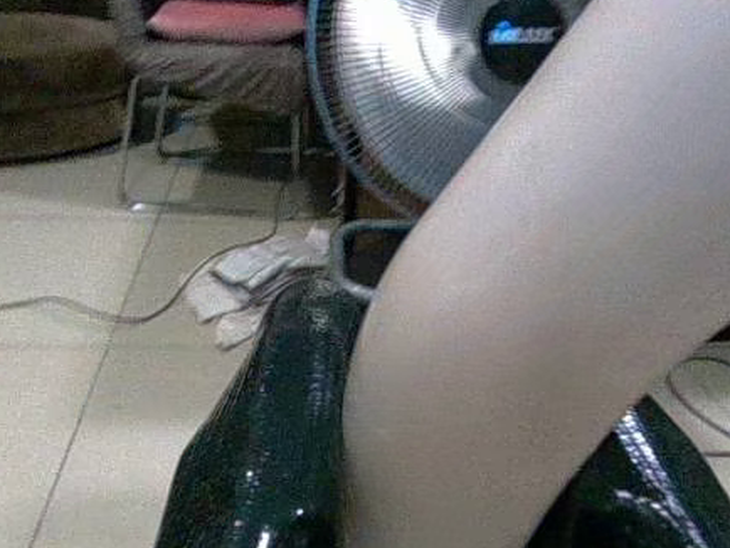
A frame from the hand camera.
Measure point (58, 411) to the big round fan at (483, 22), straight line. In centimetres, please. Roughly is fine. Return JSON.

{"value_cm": 79}

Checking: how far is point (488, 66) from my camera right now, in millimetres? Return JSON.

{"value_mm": 695}

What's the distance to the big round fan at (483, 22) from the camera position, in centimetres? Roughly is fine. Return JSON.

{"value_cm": 69}

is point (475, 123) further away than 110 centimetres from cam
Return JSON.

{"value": false}

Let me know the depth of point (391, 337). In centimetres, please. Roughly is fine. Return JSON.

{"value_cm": 6}

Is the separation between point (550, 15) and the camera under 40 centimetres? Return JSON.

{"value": false}

